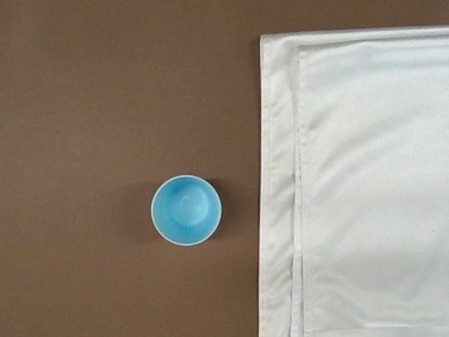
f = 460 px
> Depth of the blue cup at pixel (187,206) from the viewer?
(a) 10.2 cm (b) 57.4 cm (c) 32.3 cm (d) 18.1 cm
(b) 57.4 cm
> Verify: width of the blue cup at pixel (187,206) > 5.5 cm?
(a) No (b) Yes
(b) Yes
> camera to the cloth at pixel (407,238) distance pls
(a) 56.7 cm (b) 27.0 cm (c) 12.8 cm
(a) 56.7 cm
